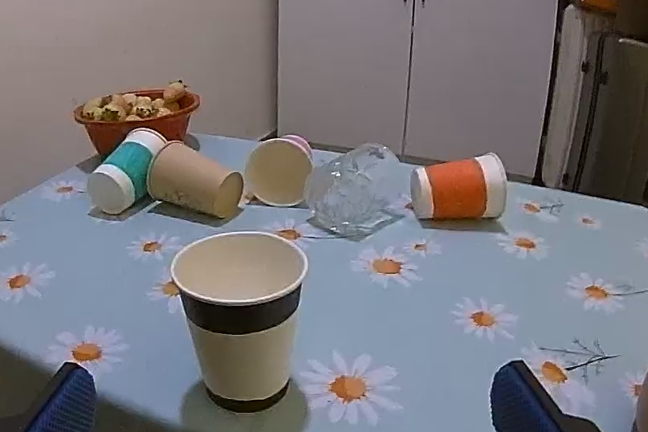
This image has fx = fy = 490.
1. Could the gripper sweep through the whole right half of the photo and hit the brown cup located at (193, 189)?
no
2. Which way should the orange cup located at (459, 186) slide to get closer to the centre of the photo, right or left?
left
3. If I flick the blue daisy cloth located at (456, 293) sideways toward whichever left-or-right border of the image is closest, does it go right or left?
right
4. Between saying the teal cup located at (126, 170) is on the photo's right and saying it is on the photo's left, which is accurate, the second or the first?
the second
